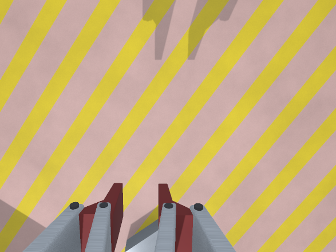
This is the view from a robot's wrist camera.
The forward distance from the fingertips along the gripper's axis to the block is 0.071 meters.
